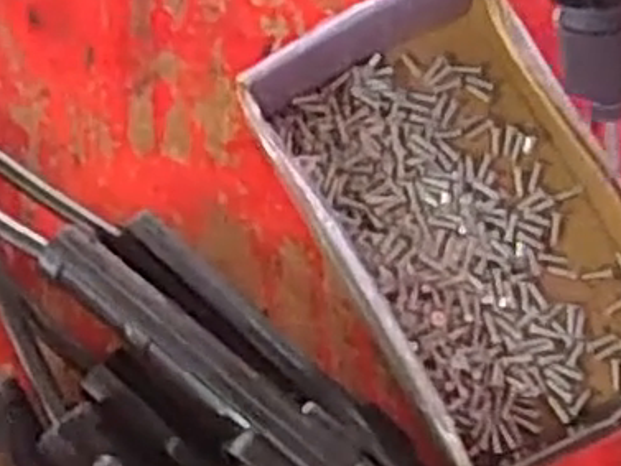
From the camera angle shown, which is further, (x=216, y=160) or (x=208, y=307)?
(x=216, y=160)

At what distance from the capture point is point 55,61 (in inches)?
19.99

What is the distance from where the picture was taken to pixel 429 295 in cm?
47.0

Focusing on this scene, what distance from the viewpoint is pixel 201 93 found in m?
0.505

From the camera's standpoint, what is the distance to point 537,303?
1.557ft

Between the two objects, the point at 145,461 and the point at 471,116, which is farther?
the point at 471,116

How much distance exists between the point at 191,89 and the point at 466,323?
16.9 cm

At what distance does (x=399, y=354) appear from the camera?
0.444m

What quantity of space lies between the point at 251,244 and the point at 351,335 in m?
0.062

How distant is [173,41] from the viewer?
1.678 ft

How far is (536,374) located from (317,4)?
0.659 feet

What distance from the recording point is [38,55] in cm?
51.0

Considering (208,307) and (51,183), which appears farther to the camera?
(51,183)

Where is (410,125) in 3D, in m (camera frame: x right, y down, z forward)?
(0.046, -0.049, 0.491)

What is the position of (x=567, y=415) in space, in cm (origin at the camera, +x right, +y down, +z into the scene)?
(11.0, 7.8, 46.5)

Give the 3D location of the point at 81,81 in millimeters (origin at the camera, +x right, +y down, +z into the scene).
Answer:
(-109, -72, 506)

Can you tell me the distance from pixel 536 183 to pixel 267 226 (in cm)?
12.4

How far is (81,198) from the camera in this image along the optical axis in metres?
0.496

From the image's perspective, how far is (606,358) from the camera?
472 millimetres

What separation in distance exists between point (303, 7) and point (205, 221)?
114 mm
